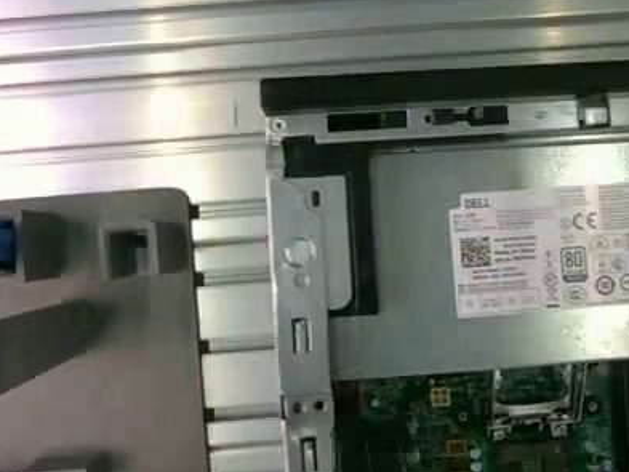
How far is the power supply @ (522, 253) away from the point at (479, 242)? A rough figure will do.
16 mm
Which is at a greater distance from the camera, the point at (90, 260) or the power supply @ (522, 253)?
The point at (90, 260)
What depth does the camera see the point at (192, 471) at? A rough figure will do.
371 mm
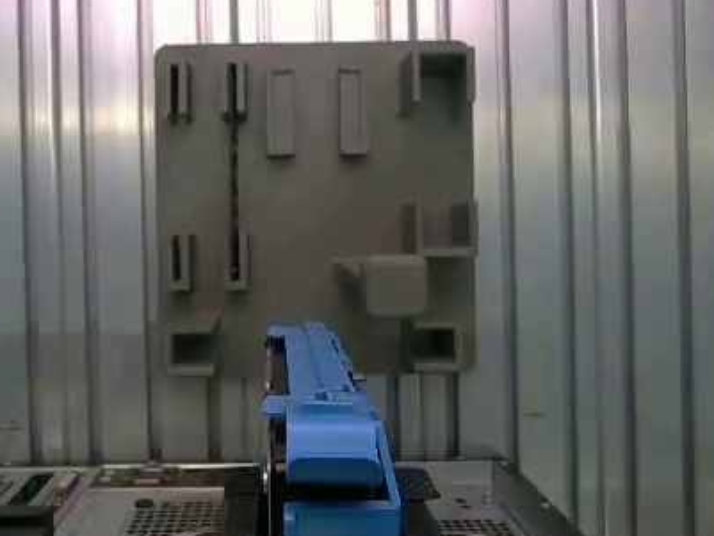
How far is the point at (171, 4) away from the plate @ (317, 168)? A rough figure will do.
147 mm
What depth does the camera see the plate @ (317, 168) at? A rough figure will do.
458 mm
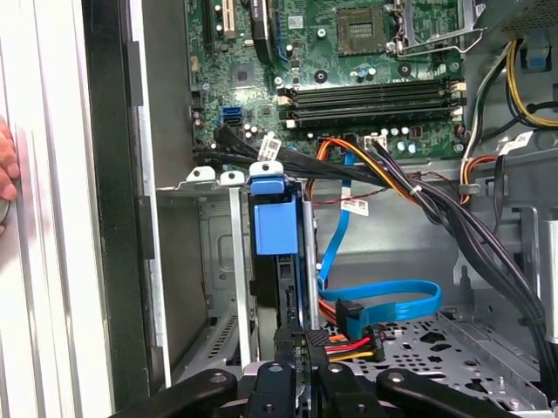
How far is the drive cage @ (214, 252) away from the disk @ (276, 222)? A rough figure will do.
175 mm
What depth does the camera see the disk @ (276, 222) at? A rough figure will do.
179 mm
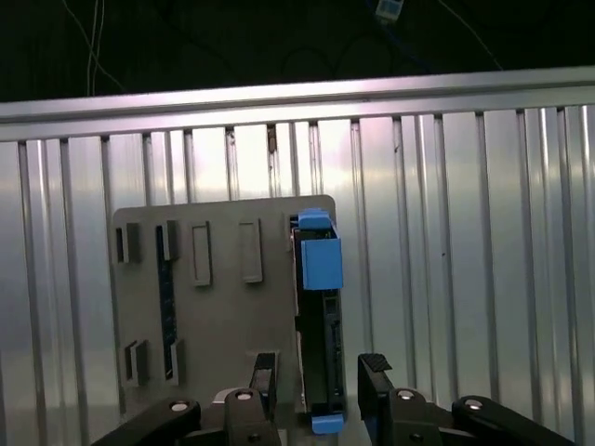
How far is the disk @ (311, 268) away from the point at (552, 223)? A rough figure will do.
289 mm
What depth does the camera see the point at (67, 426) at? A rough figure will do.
353 mm
